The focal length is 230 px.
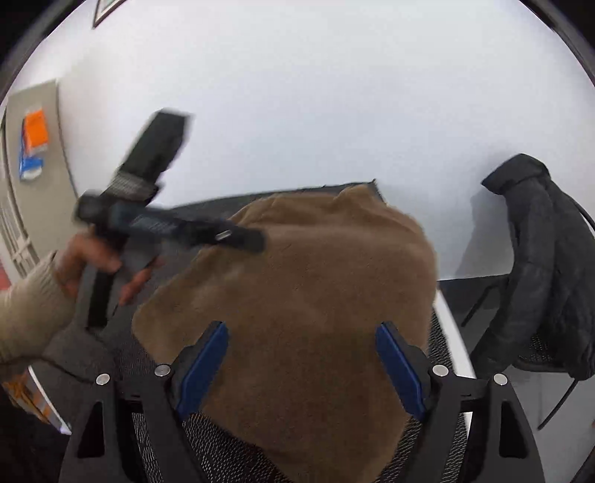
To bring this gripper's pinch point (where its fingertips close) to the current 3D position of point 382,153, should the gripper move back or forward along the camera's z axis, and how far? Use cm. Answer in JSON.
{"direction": "forward", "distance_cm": 40.2}

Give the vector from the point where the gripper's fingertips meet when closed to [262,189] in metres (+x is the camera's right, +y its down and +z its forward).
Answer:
(-0.111, -0.228, 0.518)

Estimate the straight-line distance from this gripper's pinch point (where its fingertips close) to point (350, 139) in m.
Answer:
0.551

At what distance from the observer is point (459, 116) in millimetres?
387

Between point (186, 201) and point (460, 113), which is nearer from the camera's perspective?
point (460, 113)

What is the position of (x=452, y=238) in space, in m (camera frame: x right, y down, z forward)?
(0.457, -0.048, 0.572)

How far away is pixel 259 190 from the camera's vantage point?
649mm

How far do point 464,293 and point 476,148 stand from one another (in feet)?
1.524

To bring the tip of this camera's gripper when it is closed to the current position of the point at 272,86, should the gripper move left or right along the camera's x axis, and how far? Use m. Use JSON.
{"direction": "left", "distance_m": 0.076}

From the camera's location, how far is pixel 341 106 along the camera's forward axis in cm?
50.1

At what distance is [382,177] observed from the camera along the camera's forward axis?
563 mm

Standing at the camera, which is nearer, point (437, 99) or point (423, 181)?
point (437, 99)

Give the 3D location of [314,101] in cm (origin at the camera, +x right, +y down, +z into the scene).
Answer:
(3.9, -41.1, 51.4)

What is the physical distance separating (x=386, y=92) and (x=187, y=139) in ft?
1.913

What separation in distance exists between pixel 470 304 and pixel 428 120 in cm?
59.3

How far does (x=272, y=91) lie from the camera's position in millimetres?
506

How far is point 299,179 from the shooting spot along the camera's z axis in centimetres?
62.4

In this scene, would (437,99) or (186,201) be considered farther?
(186,201)

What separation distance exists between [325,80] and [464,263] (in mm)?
696

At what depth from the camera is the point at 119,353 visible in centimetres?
20.7

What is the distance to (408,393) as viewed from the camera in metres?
0.068

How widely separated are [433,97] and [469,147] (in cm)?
15.7

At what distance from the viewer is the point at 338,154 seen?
1.868 ft

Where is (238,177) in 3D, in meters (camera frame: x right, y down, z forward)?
(-0.182, -0.230, 0.632)

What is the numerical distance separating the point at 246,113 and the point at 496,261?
91.2 cm
